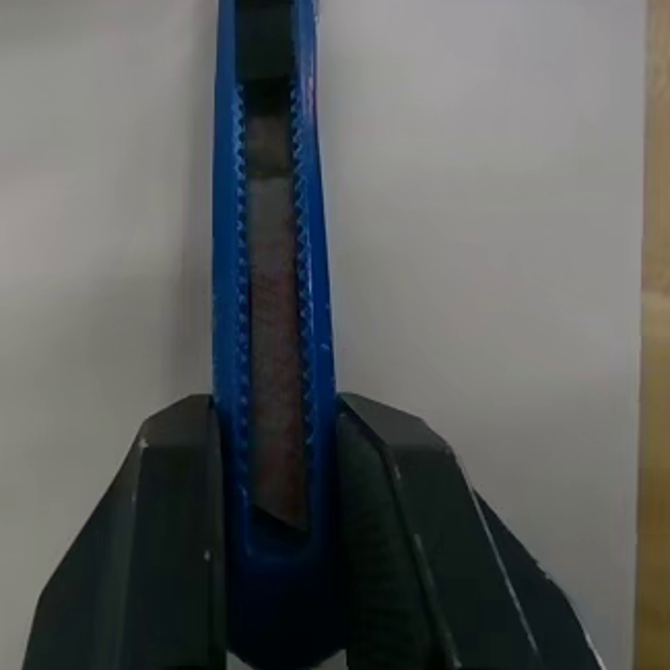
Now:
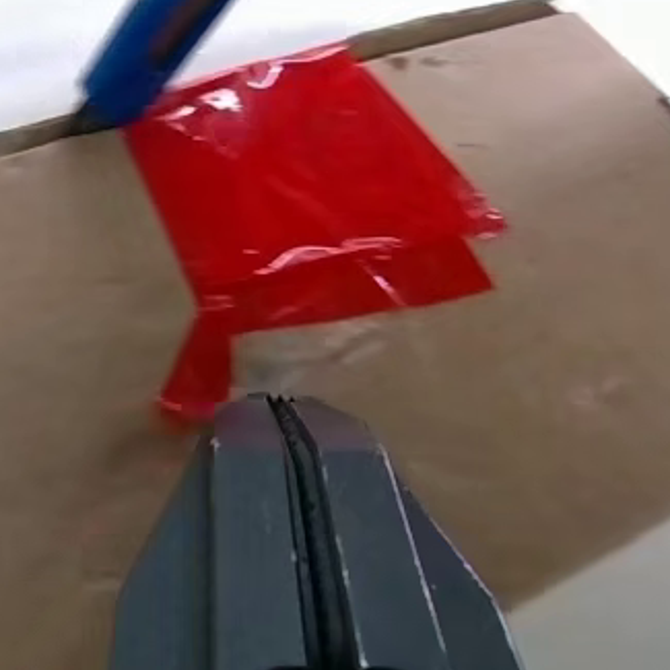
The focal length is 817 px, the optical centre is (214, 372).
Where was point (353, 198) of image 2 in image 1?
out of view
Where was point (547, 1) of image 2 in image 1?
out of view
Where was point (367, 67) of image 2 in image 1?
out of view
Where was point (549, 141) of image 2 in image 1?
out of view
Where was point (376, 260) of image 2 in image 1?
out of view
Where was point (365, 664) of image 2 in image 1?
on the gripper
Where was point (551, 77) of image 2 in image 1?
out of view
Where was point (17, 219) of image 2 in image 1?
out of view
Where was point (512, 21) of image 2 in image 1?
out of view
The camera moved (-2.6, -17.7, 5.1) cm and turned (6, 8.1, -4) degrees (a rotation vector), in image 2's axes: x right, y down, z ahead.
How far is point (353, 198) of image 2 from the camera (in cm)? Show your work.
Match in image 1: out of view, so can't triangulate
Depth by eye ≈ 13.1 cm
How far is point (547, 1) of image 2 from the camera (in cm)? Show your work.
Match in image 1: out of view, so can't triangulate
Depth by eye ≈ 17.4 cm
